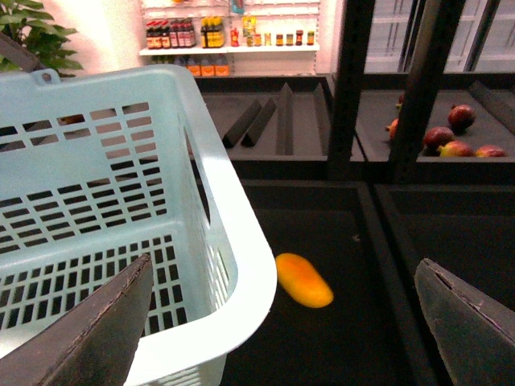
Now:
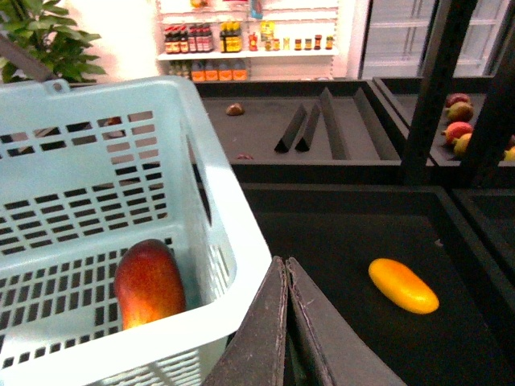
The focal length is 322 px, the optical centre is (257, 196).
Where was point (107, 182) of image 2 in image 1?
[102, 177]
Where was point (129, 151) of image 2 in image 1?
[125, 145]
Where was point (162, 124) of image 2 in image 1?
[159, 116]
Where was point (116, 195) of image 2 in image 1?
[112, 191]
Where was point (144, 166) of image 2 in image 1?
[141, 161]
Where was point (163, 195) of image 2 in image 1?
[162, 191]
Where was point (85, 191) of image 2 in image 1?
[80, 188]
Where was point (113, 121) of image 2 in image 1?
[107, 114]
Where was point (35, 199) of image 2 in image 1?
[28, 196]
